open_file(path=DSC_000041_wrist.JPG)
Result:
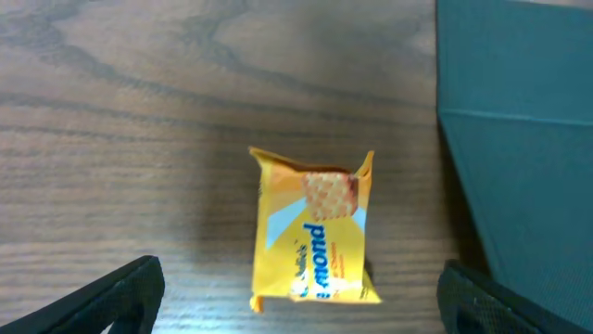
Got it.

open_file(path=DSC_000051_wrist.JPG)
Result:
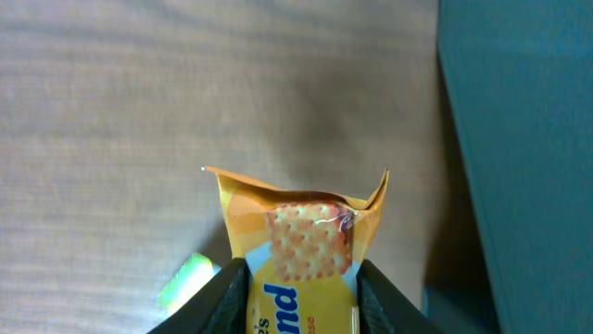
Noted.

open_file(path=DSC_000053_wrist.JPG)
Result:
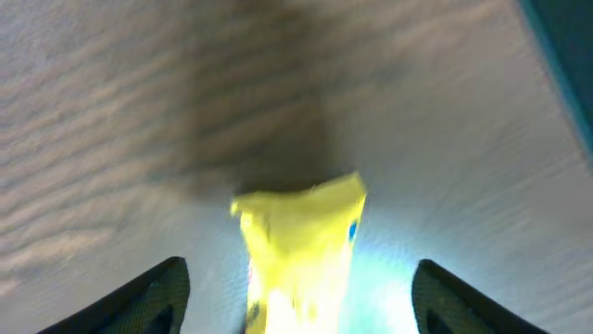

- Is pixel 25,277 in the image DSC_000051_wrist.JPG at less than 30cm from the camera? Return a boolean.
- true
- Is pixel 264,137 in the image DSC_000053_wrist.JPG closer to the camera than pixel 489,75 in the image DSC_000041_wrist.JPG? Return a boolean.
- true
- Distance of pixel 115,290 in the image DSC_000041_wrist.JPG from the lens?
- 7.3cm
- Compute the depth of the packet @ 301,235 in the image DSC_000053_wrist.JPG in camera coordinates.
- 13.6cm
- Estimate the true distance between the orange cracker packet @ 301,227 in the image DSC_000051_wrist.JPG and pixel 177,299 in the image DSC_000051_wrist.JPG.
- 14.0cm
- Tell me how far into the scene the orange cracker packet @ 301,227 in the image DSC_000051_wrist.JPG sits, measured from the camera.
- 8.2cm
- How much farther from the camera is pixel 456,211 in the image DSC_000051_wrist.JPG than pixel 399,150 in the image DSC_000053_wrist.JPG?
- 4.8cm
